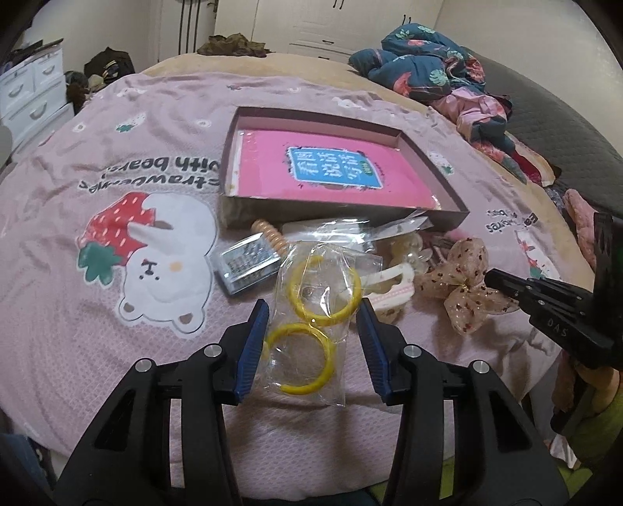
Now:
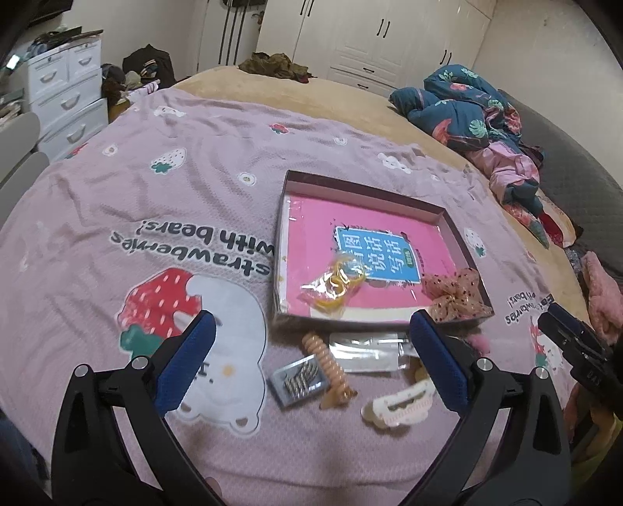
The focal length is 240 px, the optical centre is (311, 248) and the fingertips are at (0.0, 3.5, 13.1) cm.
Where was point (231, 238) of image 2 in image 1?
[185, 162]
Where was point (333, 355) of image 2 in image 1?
[285, 238]
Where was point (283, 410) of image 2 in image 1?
[231, 302]
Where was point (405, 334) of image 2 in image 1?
[366, 219]
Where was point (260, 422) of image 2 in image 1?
[206, 318]
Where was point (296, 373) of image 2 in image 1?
[242, 253]
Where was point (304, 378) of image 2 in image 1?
[250, 257]
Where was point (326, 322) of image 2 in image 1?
[277, 205]
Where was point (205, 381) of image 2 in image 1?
[151, 279]
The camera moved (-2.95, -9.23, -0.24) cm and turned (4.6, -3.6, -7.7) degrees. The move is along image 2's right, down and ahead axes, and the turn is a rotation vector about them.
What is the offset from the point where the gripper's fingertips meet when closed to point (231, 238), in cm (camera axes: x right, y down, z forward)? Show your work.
Match in image 1: (185, 162)
Lens distortion: too large to triangulate
Depth by eye ≈ 27.4 cm
Right of the camera ≈ -9.5 cm
Down from the camera ≈ -1.2 cm
From the fingertips = (right, down, depth) - fingertips = (-9.5, -1.2, 27.4) - (0.0, 3.5, 13.1) = (-9.5, -4.7, 14.3) cm
Between the fingers? no
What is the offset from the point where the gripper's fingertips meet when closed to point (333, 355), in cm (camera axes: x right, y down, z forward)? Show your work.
Match in image 1: (285, 238)
Lens distortion: too large to triangulate
Depth by eye ≈ 20.4 cm
Right of the camera ≈ 2.0 cm
Down from the camera ≈ 9.9 cm
From the fingertips = (right, down, depth) - fingertips = (2.0, 9.9, 20.4) - (0.0, 3.5, 13.1) = (2.0, 6.4, 7.3) cm
Between the fingers? no
